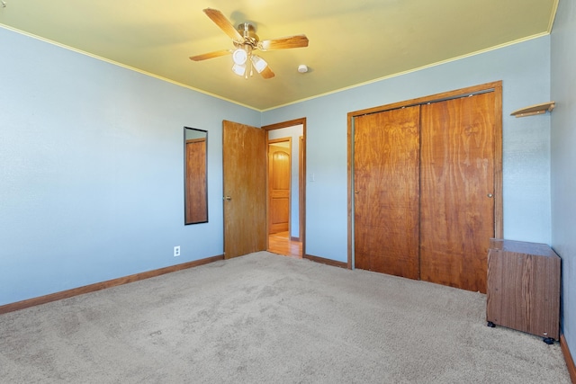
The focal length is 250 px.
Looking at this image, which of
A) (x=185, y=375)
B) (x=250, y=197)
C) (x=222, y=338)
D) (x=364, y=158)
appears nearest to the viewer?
(x=185, y=375)

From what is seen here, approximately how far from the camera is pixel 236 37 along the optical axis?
1924 millimetres

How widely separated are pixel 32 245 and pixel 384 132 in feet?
12.6

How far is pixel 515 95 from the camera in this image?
238 cm

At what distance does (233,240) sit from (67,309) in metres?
2.06

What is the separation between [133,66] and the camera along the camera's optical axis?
2.88 m

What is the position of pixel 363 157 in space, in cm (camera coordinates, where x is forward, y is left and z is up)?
(336, -100, 45)

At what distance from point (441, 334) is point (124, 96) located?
3764 mm

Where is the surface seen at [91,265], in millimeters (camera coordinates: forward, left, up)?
(2625, 2034, -763)

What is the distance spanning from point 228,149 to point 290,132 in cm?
191

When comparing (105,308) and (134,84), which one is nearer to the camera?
(105,308)

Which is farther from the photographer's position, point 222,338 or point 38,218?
point 38,218

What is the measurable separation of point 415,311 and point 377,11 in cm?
248

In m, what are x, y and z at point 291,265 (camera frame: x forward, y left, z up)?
(3.55, -0.04, -1.03)

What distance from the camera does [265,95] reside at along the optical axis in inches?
148

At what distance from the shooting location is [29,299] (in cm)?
228

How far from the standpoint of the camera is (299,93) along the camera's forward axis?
3703 millimetres

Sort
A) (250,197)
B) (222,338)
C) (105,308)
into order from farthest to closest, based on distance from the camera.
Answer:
(250,197), (105,308), (222,338)

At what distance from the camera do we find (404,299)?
8.07ft

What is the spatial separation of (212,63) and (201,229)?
214 cm

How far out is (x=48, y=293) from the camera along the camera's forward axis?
2.38 m

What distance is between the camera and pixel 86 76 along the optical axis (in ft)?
8.49

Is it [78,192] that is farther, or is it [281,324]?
[78,192]
